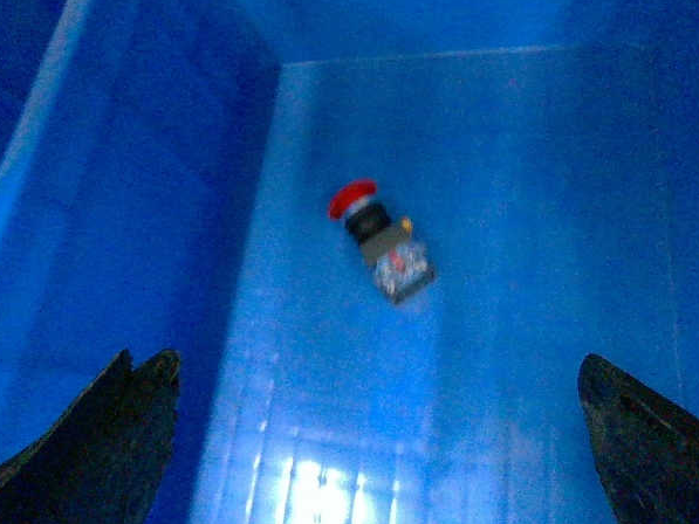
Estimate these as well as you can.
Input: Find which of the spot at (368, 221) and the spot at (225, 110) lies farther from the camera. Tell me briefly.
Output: The spot at (225, 110) is more distant.
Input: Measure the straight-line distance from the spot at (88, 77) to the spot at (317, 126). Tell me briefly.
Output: Approximately 17.6 cm.
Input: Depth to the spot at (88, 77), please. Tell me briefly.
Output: 22.7 cm, roughly.
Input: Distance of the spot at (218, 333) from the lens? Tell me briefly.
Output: 32.1 cm.
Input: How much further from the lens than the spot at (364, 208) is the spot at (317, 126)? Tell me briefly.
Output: Roughly 6.7 cm.
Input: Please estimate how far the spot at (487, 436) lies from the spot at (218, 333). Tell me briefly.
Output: Roughly 18.5 cm in a straight line.
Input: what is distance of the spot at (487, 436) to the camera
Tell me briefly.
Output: The camera is 26.2 cm from the spot at (487, 436).
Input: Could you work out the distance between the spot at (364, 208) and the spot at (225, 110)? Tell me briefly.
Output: I get 13.9 cm.
